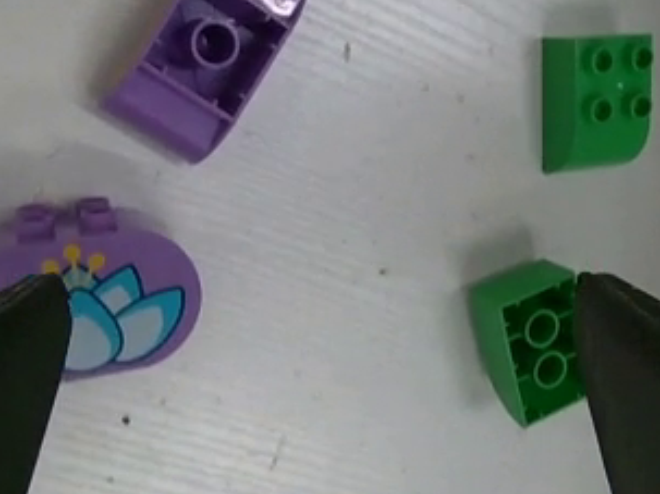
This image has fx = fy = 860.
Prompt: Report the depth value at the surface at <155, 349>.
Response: about 230mm

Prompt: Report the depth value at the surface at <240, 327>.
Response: about 270mm

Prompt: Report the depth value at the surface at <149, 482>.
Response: about 271mm

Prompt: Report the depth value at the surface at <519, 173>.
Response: about 294mm

